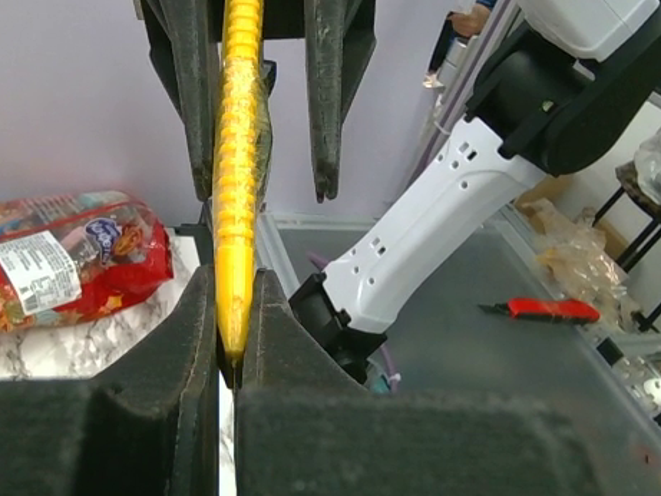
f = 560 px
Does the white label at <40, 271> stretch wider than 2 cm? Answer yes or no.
yes
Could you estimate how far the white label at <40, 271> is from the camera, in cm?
The camera is 54.0 cm from the white label at <40, 271>.
